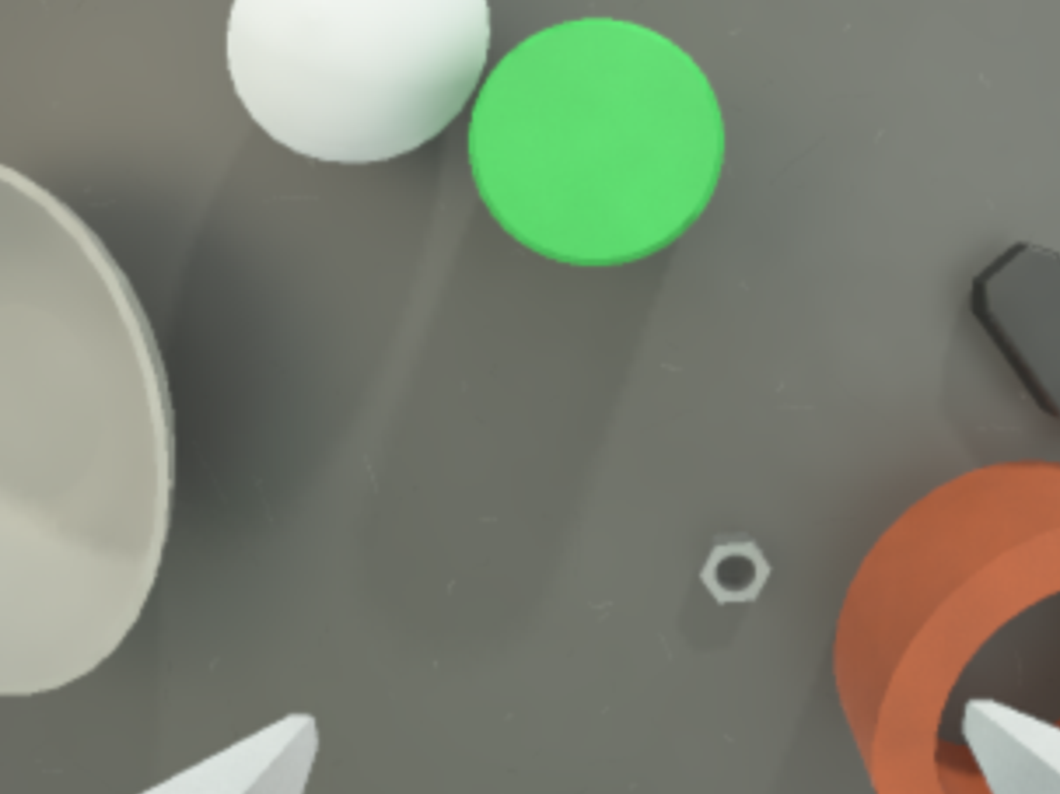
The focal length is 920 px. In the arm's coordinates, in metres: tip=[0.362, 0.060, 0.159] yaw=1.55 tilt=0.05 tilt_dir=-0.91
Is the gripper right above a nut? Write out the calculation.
Nut: pixel (736, 585)
Spot straight below the gripper: (639, 493)
Error right in the image ≈ 0.026 m
Error up in the image ≈ -0.024 m
Image right, in the arm's axes = (cos(yaw), sin(yaw)) = (cos(1.55), sin(1.55)) = (0.021, 1.000)
Image up, in the arm's axes = (-sin(yaw), cos(yaw)) = (-1.000, 0.021)
Move = error right * image right + error up * image up = 0.026 * (0.021, 1.000) + (-0.024) * (-1.000, 0.021) = (0.025, 0.025) m
Goal = tip + move = (0.362, 0.060) + (0.025, 0.025) = (0.387, 0.085) m
Distance to move = sqrt(0.025^2 + 0.025^2) = 0.035 m
Lined up (within 0.02 m)? 0.035 >= 0.02, so no
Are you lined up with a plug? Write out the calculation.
Plug: pixel (1054, 341)
Spot straight below the gripper: (639, 493)
Error right in the image ≈ 0.103 m
Error up in the image ≈ 0.045 m
Image right, in the arm's axes = (cos(yaw), sin(yaw)) = (cos(1.55), sin(1.55)) = (0.021, 1.000)
Image up, in the arm's axes = (-sin(yaw), cos(yaw)) = (-1.000, 0.021)
Move = error right * image right + error up * image up = 0.103 * (0.021, 1.000) + 0.045 * (-1.000, 0.021) = (-0.043, 0.104) m
Goal = tip + move = (0.362, 0.060) + (-0.043, 0.104) = (0.319, 0.164) m
Distance to move = sqrt((-0.043)^2 + 0.104^2) = 0.113 m
Lined up (within 0.02 m)? 0.113 >= 0.02, so no
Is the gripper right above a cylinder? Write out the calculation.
Cylinder: pixel (596, 141)
Spot straight below the gripper: (639, 493)
Error right in the image ≈ -0.009 m
Error up in the image ≈ 0.085 m
Image right, in the arm's axes = (cos(yaw), sin(yaw)) = (cos(1.55), sin(1.55)) = (0.021, 1.000)
Image up, in the arm's axes = (-sin(yaw), cos(yaw)) = (-1.000, 0.021)
Move = error right * image right + error up * image up = -0.009 * (0.021, 1.000) + 0.085 * (-1.000, 0.021) = (-0.085, -0.007) m
Goal = tip + move = (0.362, 0.060) + (-0.085, -0.007) = (0.277, 0.053) m
Distance to move = sqrt((-0.085)^2 + (-0.007)^2) = 0.085 m
Lined up (within 0.02 m)? 0.085 >= 0.02, so no
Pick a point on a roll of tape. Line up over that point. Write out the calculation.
Roll of tape: pixel (981, 578)
Spot straight below the gripper: (639, 493)
Error right in the image ≈ 0.075 m
Error up in the image ≈ -0.004 m
Image right, in the arm's axes = (cos(yaw), sin(yaw)) = (cos(1.55), sin(1.55)) = (0.021, 1.000)
Image up, in the arm's axes = (-sin(yaw), cos(yaw)) = (-1.000, 0.021)
Move = error right * image right + error up * image up = 0.075 * (0.021, 1.000) + (-0.004) * (-1.000, 0.021) = (0.006, 0.075) m
Goal = tip + move = (0.362, 0.060) + (0.006, 0.075) = (0.368, 0.135) m
Distance to move = sqrt(0.006^2 + 0.075^2) = 0.075 m
Lined up before the move (within 0.02 m)? 0.075 >= 0.02, so no
